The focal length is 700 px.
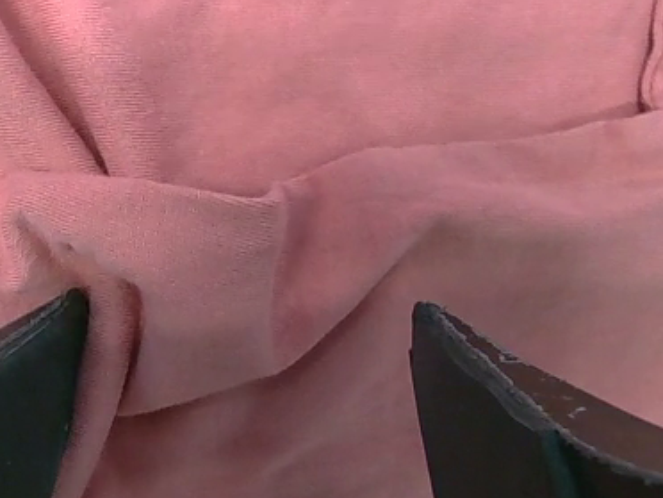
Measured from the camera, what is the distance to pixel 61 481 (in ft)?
0.46

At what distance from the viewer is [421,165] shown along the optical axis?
0.509 feet

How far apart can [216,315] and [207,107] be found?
4.3 cm

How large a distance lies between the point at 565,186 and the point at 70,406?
12.0cm

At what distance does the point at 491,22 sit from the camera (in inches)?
6.26

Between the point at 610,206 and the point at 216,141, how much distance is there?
92 mm

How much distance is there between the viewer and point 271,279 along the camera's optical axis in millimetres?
144

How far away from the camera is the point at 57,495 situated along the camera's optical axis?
0.14 m

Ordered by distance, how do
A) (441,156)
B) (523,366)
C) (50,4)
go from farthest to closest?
1. (441,156)
2. (50,4)
3. (523,366)

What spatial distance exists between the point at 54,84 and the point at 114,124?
1.4cm

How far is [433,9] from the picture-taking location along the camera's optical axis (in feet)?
0.51

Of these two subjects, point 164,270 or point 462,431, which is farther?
point 164,270

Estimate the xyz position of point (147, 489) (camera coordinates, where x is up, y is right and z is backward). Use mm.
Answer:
(-53, -40, -150)

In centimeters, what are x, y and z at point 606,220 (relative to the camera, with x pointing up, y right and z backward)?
(0.7, 6.3, -16.6)

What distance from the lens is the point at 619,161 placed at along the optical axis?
17.0 cm

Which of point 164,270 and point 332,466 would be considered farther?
point 332,466

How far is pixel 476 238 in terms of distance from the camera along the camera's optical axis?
0.520 feet

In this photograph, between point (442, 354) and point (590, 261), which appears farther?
point (590, 261)

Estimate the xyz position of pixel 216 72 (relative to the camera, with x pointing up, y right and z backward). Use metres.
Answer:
(0.037, -0.024, -0.143)

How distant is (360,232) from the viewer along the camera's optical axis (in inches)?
5.96

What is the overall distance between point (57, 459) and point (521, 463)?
90 millimetres

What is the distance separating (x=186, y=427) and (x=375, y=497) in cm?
4.9

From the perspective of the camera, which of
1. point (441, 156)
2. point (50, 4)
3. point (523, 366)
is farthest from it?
point (441, 156)
